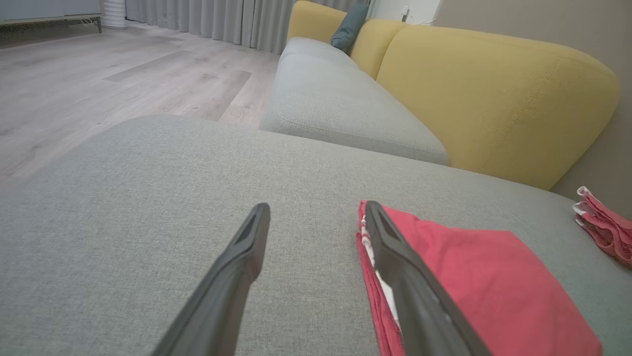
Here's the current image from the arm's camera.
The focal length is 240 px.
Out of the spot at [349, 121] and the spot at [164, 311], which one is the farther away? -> The spot at [349, 121].
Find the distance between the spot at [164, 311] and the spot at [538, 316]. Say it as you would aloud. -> Twenty-nine centimetres.
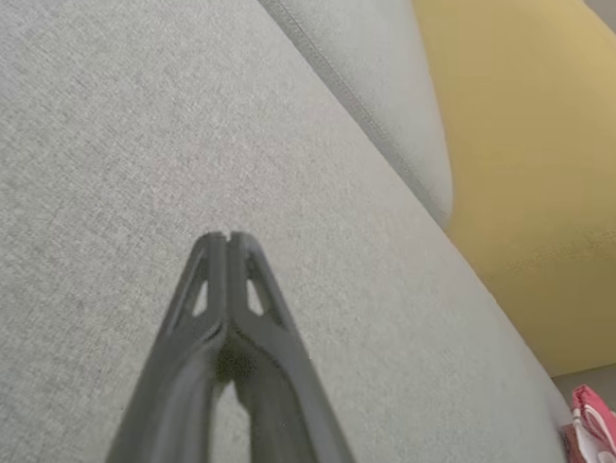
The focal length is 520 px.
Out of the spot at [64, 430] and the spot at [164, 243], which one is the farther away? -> The spot at [164, 243].
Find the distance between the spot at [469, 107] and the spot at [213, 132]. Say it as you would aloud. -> Ninety-one centimetres.
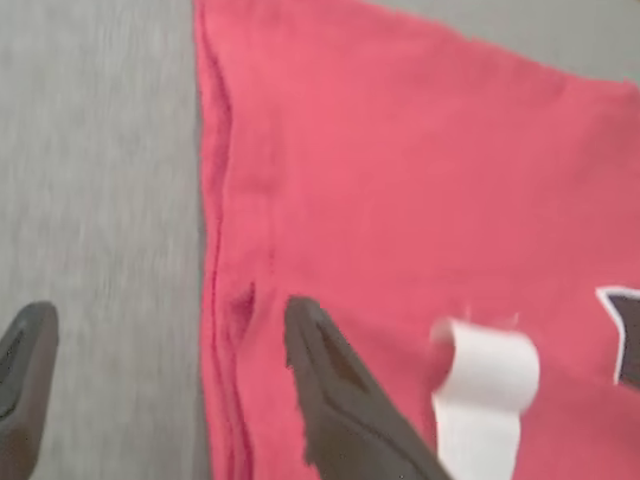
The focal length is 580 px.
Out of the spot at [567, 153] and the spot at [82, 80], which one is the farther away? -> The spot at [567, 153].
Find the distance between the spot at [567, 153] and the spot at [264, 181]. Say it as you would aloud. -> Fourteen centimetres.
